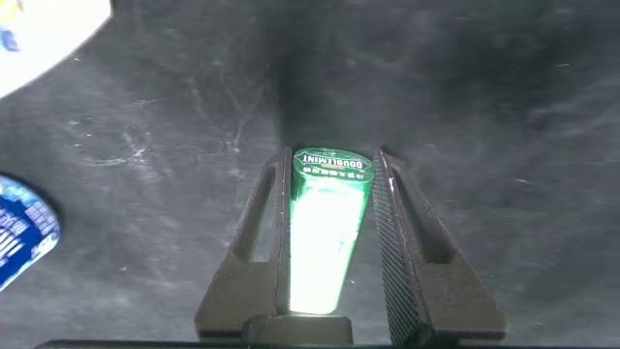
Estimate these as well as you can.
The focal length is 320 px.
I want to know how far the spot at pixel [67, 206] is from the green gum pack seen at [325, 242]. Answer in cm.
11.9
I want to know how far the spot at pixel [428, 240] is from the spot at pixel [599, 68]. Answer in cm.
8.8
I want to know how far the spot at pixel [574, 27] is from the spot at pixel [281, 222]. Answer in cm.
11.3
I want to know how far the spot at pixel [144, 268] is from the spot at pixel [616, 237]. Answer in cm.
23.1
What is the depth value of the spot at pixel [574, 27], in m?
0.101
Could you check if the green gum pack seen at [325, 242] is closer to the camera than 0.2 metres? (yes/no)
Yes
